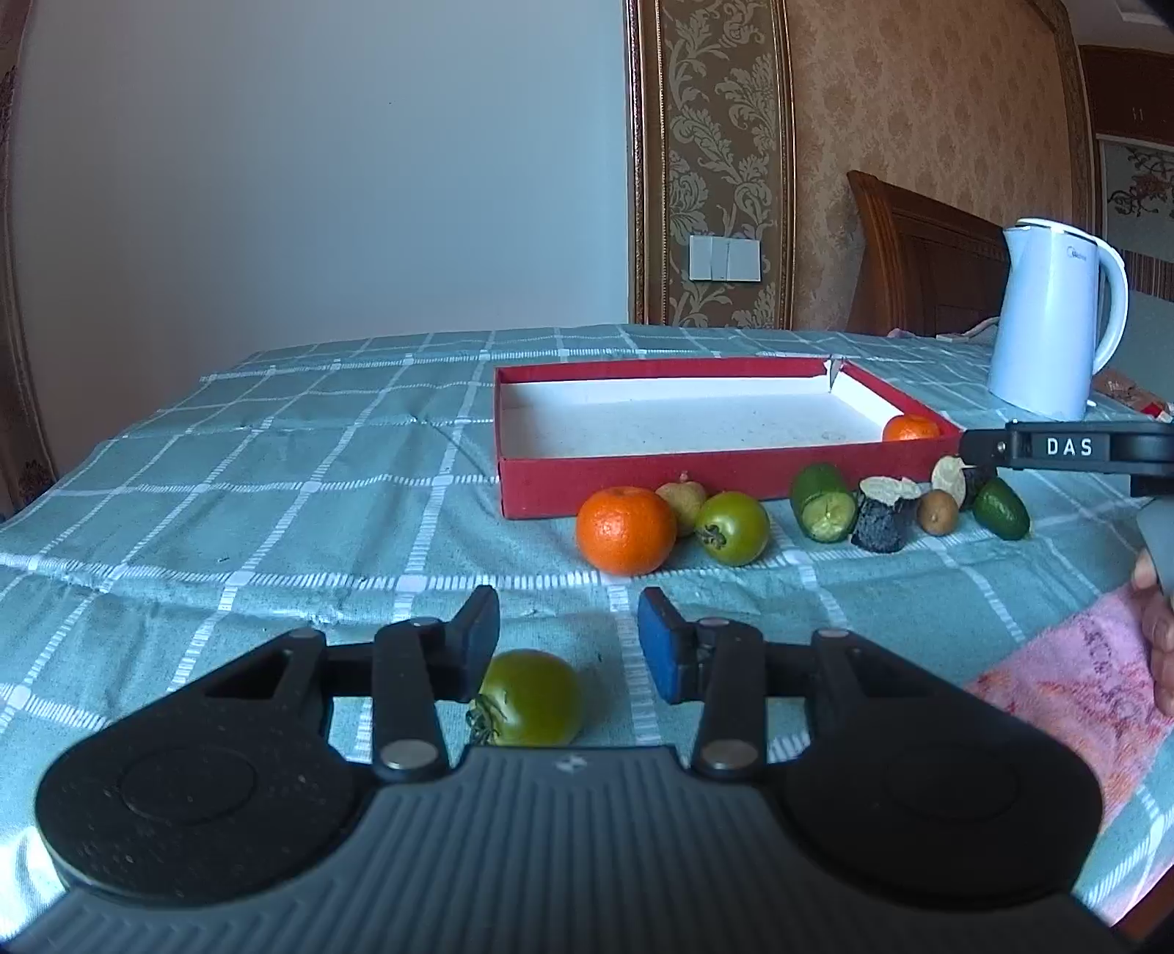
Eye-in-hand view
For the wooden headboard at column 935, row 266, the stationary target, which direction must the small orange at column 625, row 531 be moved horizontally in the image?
right

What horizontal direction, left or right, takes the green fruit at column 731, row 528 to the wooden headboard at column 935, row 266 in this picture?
right

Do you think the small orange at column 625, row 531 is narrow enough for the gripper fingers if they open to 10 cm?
yes

